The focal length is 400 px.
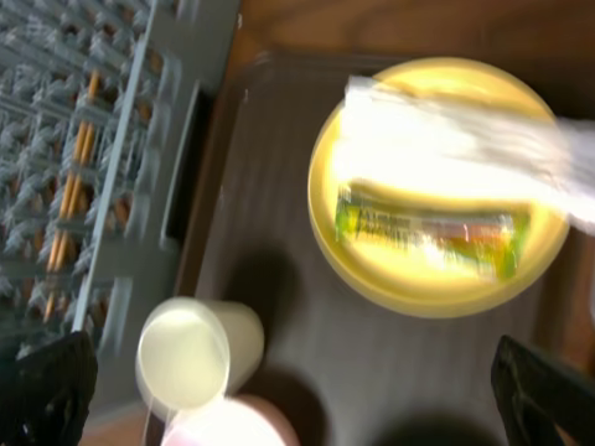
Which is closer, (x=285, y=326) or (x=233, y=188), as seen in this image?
(x=285, y=326)

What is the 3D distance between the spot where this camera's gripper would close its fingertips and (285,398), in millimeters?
270

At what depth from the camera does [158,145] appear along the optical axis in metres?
0.336

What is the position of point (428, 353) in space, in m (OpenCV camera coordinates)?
(0.099, 0.099, 0.307)

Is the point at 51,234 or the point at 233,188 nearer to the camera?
the point at 233,188

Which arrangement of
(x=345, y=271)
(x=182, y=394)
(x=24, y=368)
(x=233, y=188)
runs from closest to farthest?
(x=24, y=368) → (x=182, y=394) → (x=345, y=271) → (x=233, y=188)

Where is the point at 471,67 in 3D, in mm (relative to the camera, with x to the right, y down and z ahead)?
(129, -115, 298)

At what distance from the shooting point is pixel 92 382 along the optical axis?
0.307 ft

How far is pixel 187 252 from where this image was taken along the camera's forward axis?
37.8 centimetres

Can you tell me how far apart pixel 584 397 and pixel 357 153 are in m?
0.277

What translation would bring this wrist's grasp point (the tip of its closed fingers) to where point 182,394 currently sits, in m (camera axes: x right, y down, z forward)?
(-0.081, 0.090, 0.194)

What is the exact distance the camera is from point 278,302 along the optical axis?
13.76 inches

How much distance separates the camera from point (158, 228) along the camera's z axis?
1.158ft

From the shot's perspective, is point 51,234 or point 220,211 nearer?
point 220,211

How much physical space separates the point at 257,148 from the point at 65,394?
0.306 metres

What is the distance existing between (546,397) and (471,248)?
23.5cm

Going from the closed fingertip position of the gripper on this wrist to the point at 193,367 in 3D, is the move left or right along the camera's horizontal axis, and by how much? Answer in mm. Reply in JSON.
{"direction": "left", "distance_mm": 75}

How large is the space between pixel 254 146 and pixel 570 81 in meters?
0.253

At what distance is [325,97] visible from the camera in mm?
354

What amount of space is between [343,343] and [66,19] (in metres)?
0.466

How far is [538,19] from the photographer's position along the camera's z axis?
12.07 inches

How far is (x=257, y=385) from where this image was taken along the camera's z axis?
348 millimetres

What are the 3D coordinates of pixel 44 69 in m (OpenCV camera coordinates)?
(-0.294, -0.178, 0.455)

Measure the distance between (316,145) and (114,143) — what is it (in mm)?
158

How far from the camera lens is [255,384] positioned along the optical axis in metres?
0.349

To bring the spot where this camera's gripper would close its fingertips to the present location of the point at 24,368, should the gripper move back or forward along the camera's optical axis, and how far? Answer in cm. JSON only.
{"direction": "back", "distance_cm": 2.0}

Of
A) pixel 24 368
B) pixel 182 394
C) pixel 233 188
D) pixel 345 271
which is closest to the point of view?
pixel 24 368
